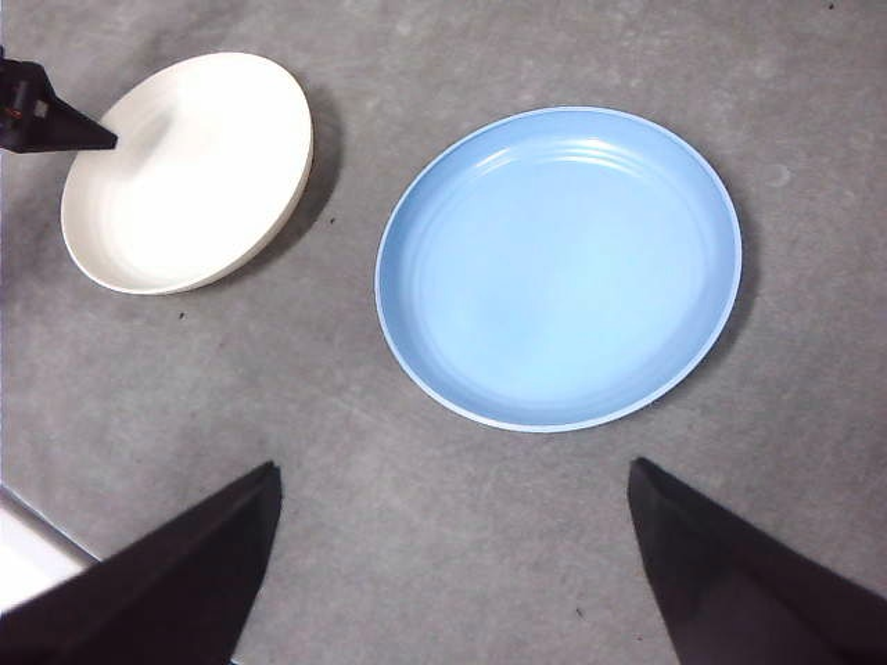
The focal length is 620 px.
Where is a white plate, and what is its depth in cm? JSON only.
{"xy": [168, 211], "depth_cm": 45.5}
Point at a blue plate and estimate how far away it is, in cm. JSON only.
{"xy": [559, 266], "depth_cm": 36.3}
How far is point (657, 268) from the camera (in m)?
0.347
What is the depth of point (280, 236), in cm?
43.3
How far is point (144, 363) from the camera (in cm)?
42.3
